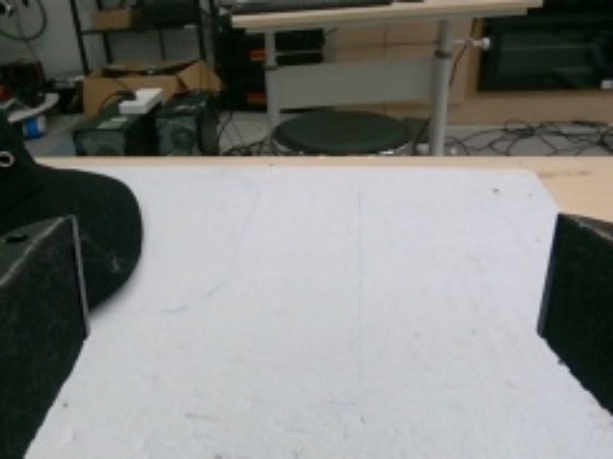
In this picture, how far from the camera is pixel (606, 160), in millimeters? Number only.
484
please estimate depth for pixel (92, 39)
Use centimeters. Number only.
318.1
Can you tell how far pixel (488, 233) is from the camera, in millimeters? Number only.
334
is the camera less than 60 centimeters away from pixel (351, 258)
yes
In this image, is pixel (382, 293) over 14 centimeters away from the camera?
yes
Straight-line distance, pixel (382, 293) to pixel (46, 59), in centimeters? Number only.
354.1
